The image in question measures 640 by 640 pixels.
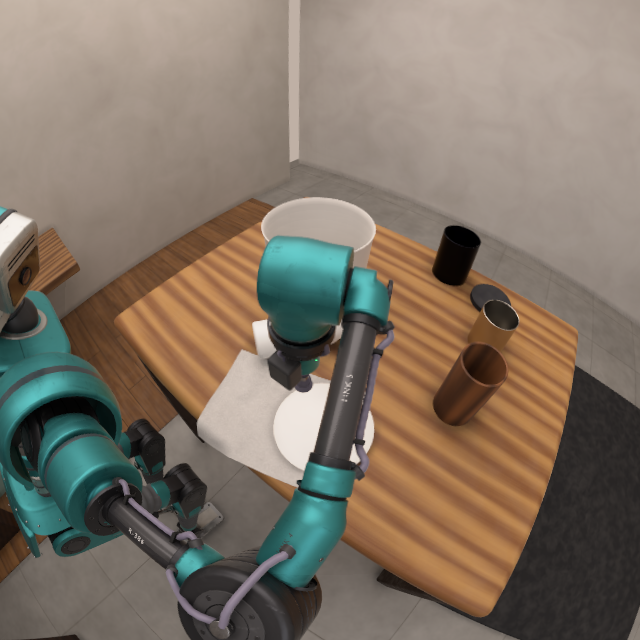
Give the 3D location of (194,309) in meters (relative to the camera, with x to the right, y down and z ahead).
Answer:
(-0.303, -0.025, 0.745)

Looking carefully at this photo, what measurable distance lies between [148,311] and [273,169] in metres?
2.39

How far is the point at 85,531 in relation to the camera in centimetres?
22.2

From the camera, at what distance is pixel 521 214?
2149 millimetres

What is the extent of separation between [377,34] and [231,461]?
3.08 meters

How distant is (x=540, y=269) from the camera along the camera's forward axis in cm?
220.6

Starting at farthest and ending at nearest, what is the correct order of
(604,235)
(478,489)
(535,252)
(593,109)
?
(535,252)
(604,235)
(593,109)
(478,489)

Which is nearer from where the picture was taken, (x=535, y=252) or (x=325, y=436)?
(x=325, y=436)

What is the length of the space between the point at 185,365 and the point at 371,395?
1.681 ft

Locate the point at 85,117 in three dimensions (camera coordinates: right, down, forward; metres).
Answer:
(-1.304, -1.126, 1.224)

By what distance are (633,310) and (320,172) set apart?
325.7 centimetres

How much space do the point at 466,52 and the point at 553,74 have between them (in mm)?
647

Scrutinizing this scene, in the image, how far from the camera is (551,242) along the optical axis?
2096mm

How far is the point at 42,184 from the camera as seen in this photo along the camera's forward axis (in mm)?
1220

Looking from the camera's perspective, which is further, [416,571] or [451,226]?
[451,226]

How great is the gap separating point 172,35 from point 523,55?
228.3 centimetres

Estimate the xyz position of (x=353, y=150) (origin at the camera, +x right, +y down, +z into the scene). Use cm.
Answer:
(31.8, -161.0, 279.1)

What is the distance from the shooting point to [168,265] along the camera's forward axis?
206.0 centimetres

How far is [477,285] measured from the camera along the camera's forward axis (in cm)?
80.9

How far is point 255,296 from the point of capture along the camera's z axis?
0.78m

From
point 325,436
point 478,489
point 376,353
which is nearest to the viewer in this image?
point 325,436

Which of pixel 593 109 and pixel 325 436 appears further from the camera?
pixel 593 109

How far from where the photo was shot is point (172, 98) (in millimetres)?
1594
